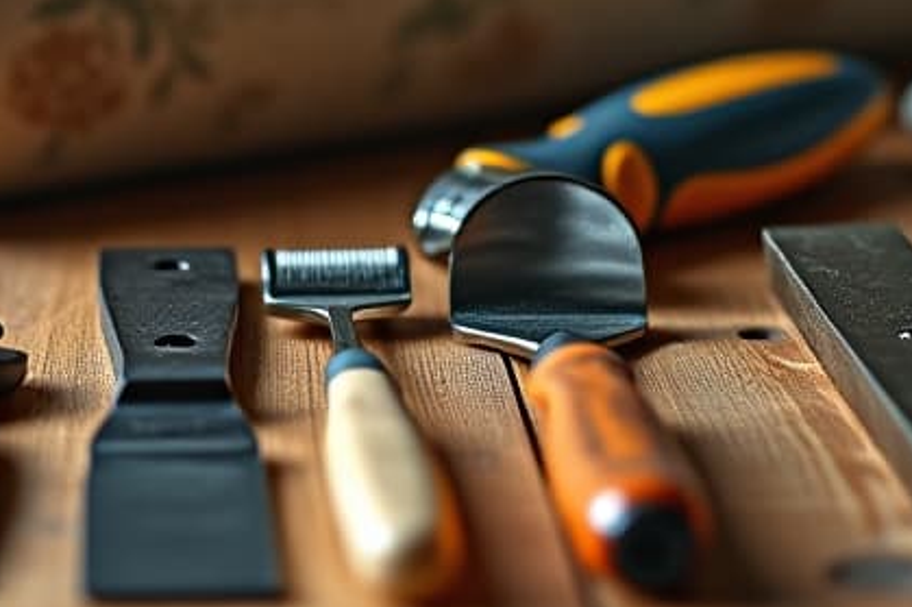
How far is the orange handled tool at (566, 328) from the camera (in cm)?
70.0
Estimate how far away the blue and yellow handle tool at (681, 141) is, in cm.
84.9
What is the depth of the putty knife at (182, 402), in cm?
63.1
